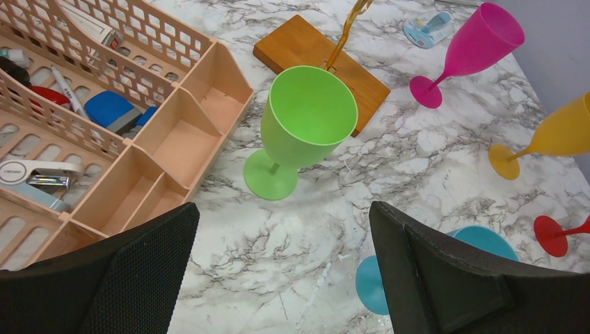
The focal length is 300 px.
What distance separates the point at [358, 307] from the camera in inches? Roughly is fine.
15 inches

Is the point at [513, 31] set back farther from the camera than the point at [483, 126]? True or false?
False

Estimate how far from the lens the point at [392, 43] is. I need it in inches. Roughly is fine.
24 inches

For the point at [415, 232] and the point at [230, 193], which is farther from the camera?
The point at [230, 193]

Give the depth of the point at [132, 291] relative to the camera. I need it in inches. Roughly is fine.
3 inches

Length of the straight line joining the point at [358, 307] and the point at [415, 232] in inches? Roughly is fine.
12 inches

